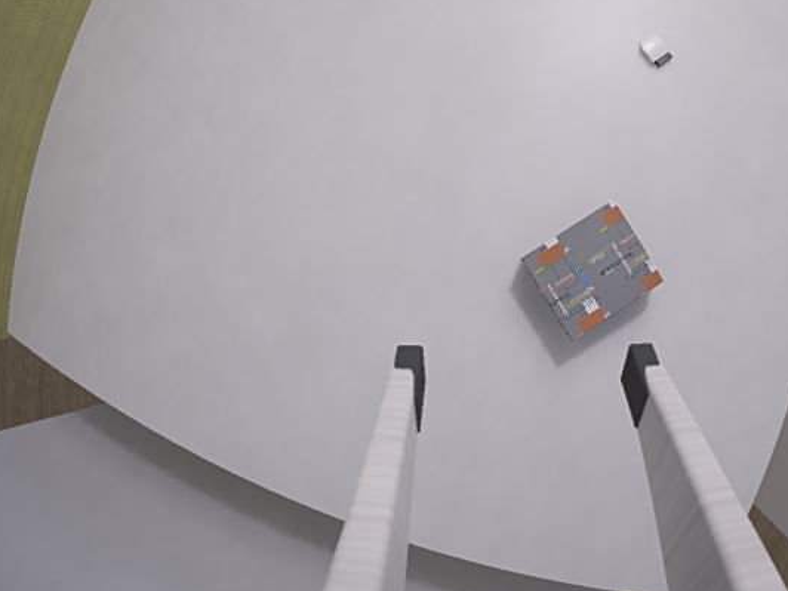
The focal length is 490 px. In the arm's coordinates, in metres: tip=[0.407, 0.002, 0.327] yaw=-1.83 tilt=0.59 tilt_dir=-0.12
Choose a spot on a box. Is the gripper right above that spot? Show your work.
Box: pixel (591, 270)
Where the gripper would land: (521, 302)
Gap right in the image ≈ 0.060 m
Gap up in the image ≈ 0.028 m
Image right, in the arm's axes = (cos(yaw), sin(yaw)) = (cos(-1.83), sin(-1.83)) = (-0.256, -0.967)
Image up, in the arm's axes = (-sin(yaw), cos(yaw)) = (0.967, -0.256)
Move = gap right * image right + gap up * image up = 0.060 * (-0.256, -0.967) + 0.028 * (0.967, -0.256) = (0.012, -0.065) m
New position = tip + move = (0.407, 0.002) + (0.012, -0.065) = (0.419, -0.063) m
Length of the move = sqrt(0.012^2 + (-0.065)^2) = 0.066 m
Lined up (within 0.02 m)? 0.066 >= 0.02, so no
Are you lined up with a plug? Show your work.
Plug: pixel (655, 49)
Where the gripper would land: (521, 302)
Gap right in the image ≈ 0.140 m
Gap up in the image ≈ 0.248 m
Image right, in the arm's axes = (cos(yaw), sin(yaw)) = (cos(-1.83), sin(-1.83)) = (-0.256, -0.967)
Image up, in the arm's axes = (-sin(yaw), cos(yaw)) = (0.967, -0.256)
Move = gap right * image right + gap up * image up = 0.140 * (-0.256, -0.967) + 0.248 * (0.967, -0.256) = (0.204, -0.199) m
New position = tip + move = (0.407, 0.002) + (0.204, -0.199) = (0.611, -0.197) m
Length of the move = sqrt(0.204^2 + (-0.199)^2) = 0.285 m
Lined up (within 0.02 m)? 0.285 >= 0.02, so no
